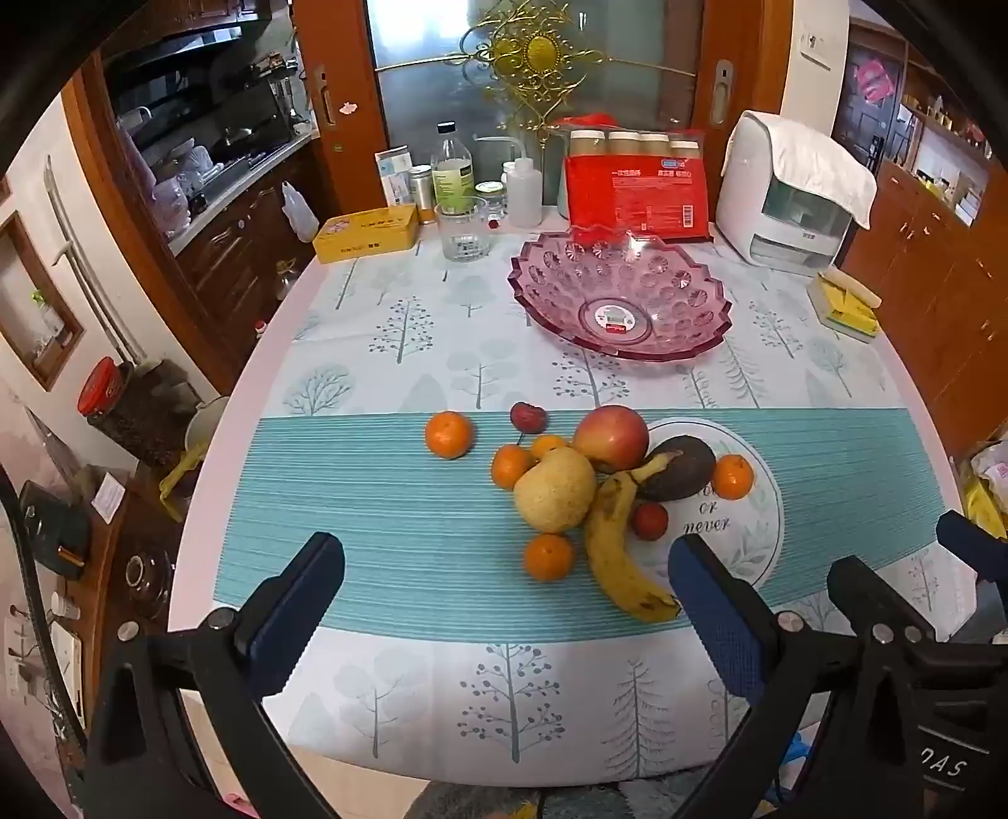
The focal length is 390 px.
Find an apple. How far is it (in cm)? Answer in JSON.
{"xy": [612, 438], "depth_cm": 31.9}
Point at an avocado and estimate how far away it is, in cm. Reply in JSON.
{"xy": [681, 470], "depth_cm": 30.8}
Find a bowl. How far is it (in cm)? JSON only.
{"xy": [621, 297], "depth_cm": 50.8}
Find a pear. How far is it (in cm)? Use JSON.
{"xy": [555, 489], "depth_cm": 29.3}
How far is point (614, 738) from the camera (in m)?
0.227
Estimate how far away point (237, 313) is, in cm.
123.5
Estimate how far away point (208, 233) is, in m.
0.983
